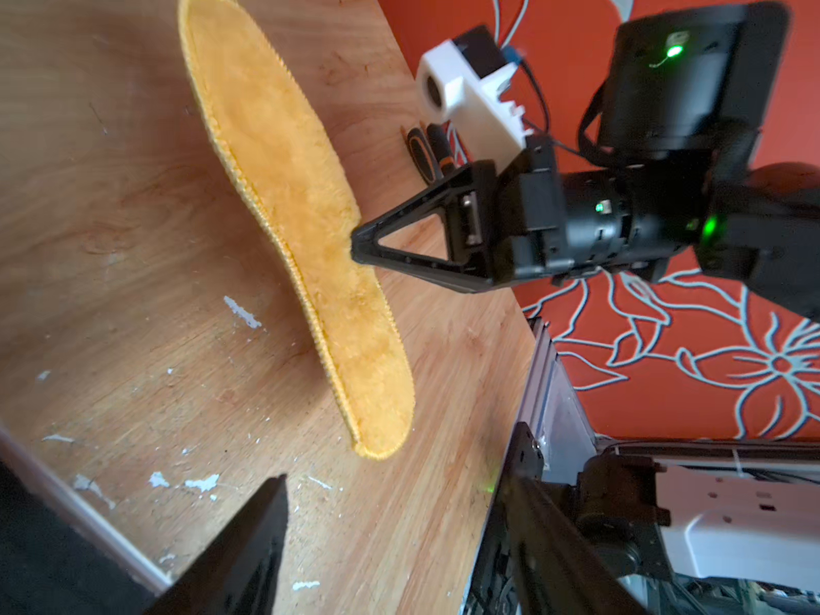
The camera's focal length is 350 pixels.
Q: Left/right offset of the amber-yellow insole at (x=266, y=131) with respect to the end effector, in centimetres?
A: left 6.2
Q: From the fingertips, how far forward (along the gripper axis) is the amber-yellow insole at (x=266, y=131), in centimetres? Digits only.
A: 12.3
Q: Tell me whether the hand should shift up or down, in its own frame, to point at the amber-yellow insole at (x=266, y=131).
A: up
